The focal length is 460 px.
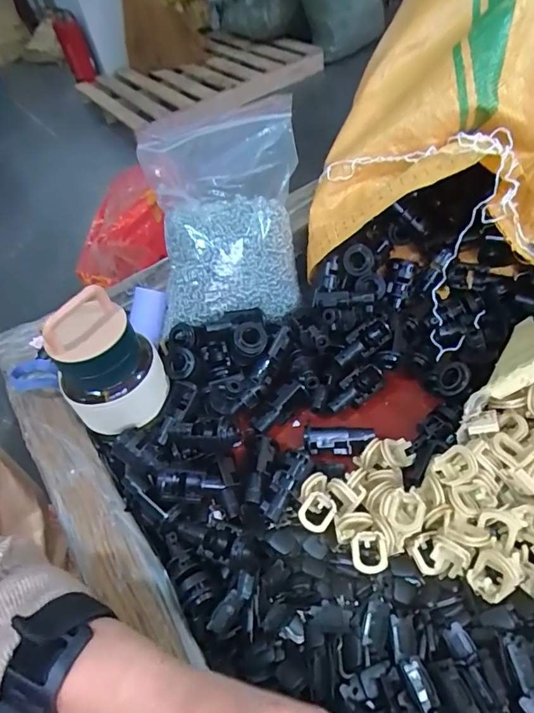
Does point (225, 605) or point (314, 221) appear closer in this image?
point (225, 605)

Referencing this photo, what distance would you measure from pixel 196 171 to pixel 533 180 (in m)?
0.288

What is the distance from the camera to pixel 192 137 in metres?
0.409

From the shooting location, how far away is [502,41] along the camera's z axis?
0.365 meters

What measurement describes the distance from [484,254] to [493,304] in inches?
2.18

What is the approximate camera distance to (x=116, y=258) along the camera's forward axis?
2.486ft

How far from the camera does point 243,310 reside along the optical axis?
1.379 feet

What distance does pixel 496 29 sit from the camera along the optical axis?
0.362 meters

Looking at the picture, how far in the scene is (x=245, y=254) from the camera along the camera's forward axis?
15.99 inches

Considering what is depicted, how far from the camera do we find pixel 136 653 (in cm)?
21.3

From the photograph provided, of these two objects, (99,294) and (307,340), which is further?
(307,340)

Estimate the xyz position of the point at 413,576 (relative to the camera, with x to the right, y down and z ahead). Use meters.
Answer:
(0.092, 0.138, 0.291)

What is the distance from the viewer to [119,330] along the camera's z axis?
1.078ft

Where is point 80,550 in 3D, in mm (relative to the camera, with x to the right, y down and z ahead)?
(-132, 137, 328)

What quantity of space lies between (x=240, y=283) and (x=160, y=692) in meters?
0.299

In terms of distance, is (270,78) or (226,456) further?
(270,78)

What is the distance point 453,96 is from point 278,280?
20.4 centimetres

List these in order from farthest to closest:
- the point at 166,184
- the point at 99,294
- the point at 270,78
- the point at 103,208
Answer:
the point at 270,78, the point at 103,208, the point at 166,184, the point at 99,294

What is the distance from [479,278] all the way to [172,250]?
0.919 ft

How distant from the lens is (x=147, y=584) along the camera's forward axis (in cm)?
30.5

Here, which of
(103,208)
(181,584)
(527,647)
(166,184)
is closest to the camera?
(527,647)

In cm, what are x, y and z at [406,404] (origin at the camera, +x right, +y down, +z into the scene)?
(11.6, 4.0, 38.6)

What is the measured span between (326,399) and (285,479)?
0.079m
